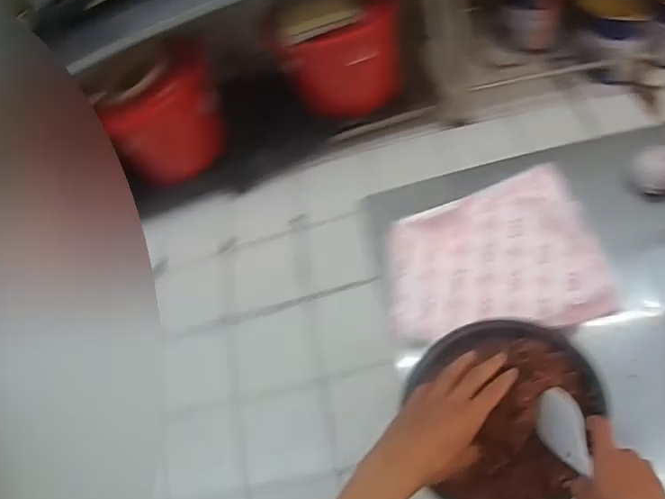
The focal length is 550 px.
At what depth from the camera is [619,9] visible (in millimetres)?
1950

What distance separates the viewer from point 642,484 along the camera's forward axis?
391mm

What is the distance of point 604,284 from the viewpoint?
75.3 cm

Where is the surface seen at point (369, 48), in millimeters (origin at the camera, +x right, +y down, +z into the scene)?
(112, -734, 1940)

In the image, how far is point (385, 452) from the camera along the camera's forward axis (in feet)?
1.483

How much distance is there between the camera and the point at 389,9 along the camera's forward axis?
1792 millimetres

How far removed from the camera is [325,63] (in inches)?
79.18

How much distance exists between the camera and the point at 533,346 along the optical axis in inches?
23.77

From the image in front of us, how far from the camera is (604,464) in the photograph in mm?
425

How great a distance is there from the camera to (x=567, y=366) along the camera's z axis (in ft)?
1.932
